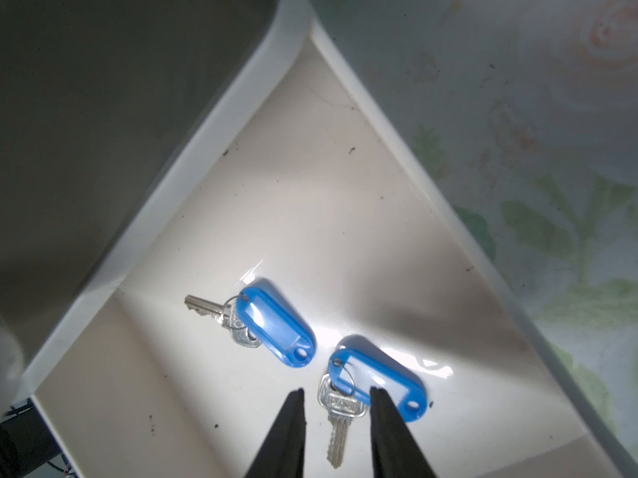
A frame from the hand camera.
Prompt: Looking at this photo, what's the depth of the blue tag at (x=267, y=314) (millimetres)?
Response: 137 millimetres.

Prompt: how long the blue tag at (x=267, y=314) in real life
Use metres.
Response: 0.049 metres.

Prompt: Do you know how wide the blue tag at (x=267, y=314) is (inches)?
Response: 0.9 inches.

